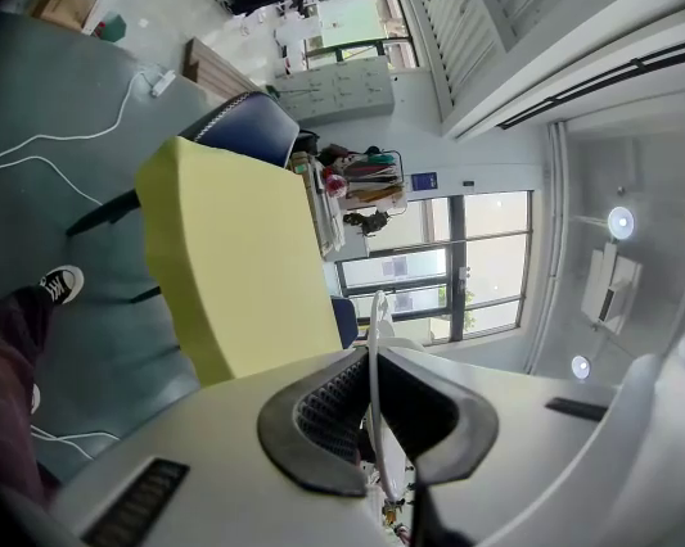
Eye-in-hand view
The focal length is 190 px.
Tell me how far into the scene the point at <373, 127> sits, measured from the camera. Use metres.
The depth is 2.752m.

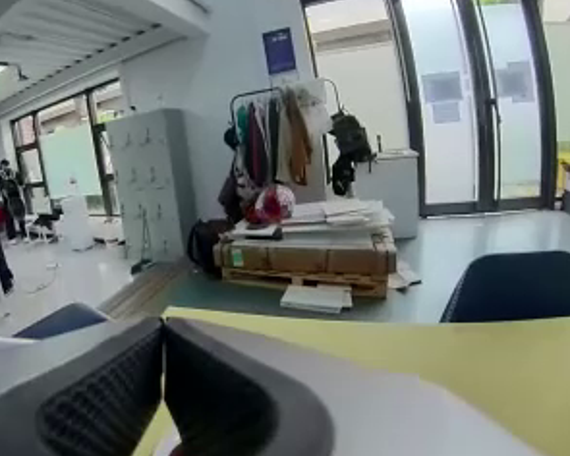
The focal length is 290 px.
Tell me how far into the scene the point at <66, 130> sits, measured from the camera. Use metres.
The depth is 3.735m.

